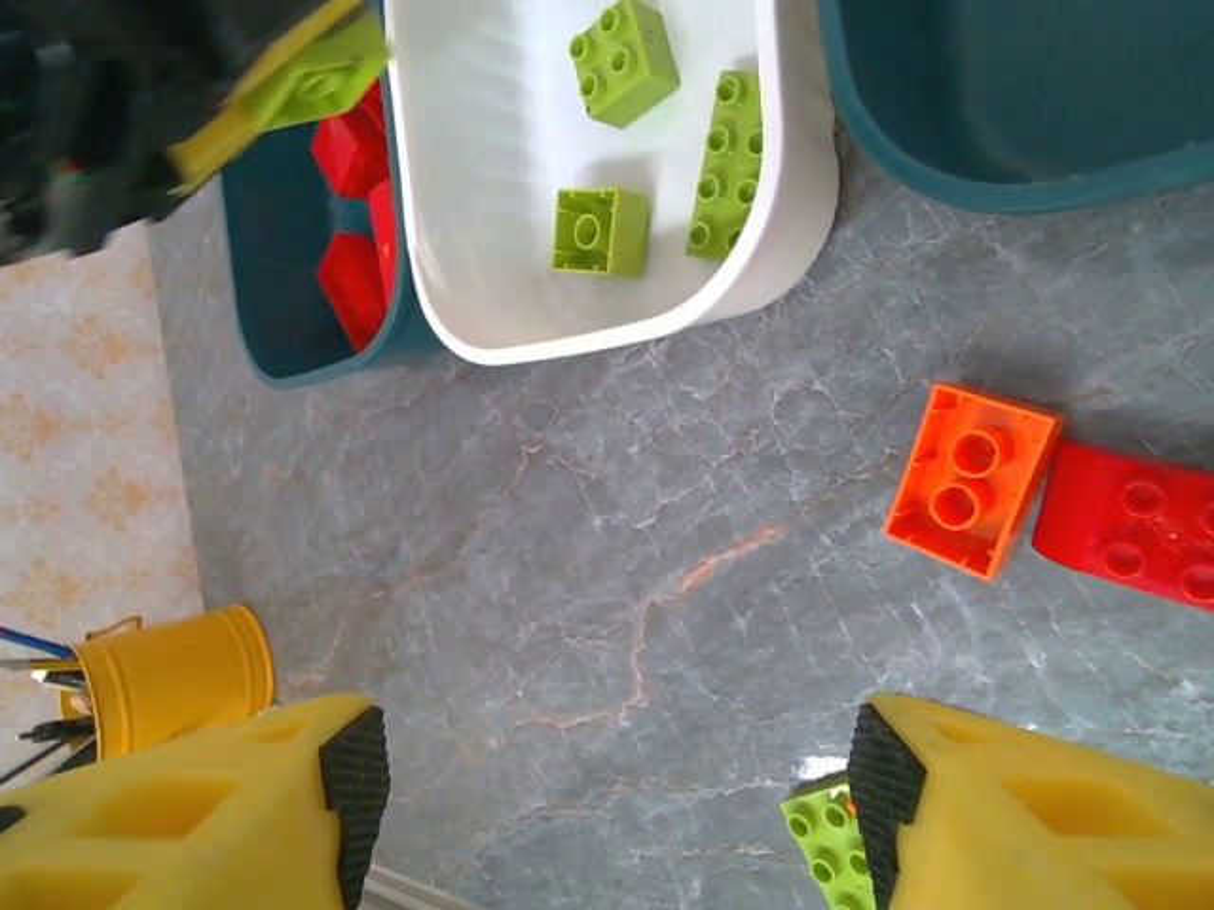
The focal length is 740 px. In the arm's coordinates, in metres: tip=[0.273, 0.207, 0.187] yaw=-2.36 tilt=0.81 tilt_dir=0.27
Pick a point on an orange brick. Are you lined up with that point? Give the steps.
Orange brick: at (972, 480)
Going straight down, the gripper lands at: (988, 538)
Offset right in the image ≈ -0.004 m
Offset up in the image ≈ 0.017 m
Image right, in the arm's axes = (cos(yaw), sin(yaw)) = (cos(-2.36), sin(-2.36)) = (-0.710, -0.704)
Image up, in the arm's axes = (-sin(yaw), cos(yaw)) = (0.704, -0.710)
Move = offset right × image right + offset up × image up = -0.004 × (-0.710, -0.704) + 0.017 × (0.704, -0.710) = (0.015, -0.009) m
New position = tip + move = (0.273, 0.207) + (0.015, -0.009) = (0.288, 0.198) m
Length of the move = √(0.015² + (-0.009)²) = 0.017 m
Lined up (within 0.02 m)? 0.017 < 0.02, so yes
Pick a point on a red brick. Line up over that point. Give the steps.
Red brick: at (1133, 524)
Going straight down, the gripper lands at: (988, 538)
Offset right in the image ≈ 0.032 m
Offset up in the image ≈ 0.009 m
Image right, in the arm's axes = (cos(yaw), sin(yaw)) = (cos(-2.36), sin(-2.36)) = (-0.710, -0.704)
Image up, in the arm's axes = (-sin(yaw), cos(yaw)) = (0.704, -0.710)
Move = offset right × image right + offset up × image up = 0.032 × (-0.710, -0.704) + 0.009 × (0.704, -0.710) = (-0.016, -0.029) m
New position = tip + move = (0.273, 0.207) + (-0.016, -0.029) = (0.257, 0.178) m
Length of the move = √((-0.016)² + (-0.029)²) = 0.033 m
Lined up already (within 0.02 m)? 0.033 ≥ 0.02, so no
